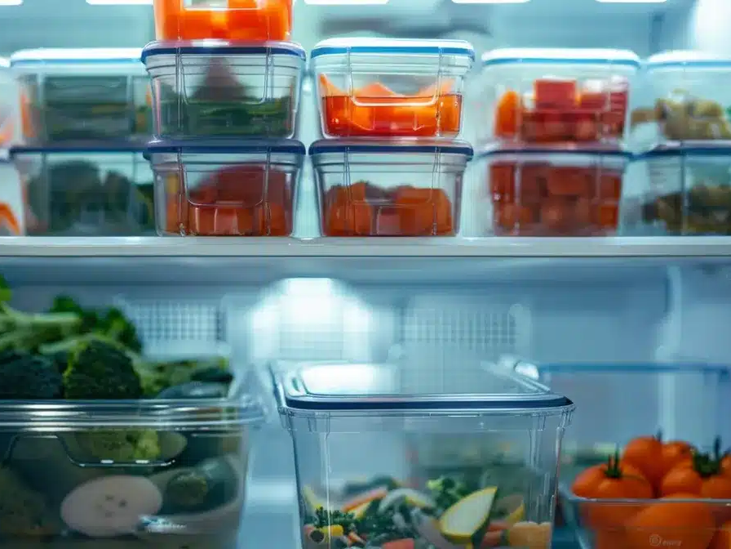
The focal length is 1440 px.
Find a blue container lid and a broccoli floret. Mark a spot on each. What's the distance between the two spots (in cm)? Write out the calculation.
Blue container lid: at (412, 391), depth ≈ 92.0 cm
Broccoli floret: at (21, 377), depth ≈ 90.7 cm
Offset across the image ≈ 24.7 cm
Depth offset = 92.0 - 90.7 = 1.3 cm
Straight-line distance = √(offset across the image² + depth offset²) = √(24.7² + 1.3²) = 24.7 cm
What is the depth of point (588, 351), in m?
1.072
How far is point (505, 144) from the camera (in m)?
0.866
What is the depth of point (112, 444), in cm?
88.1
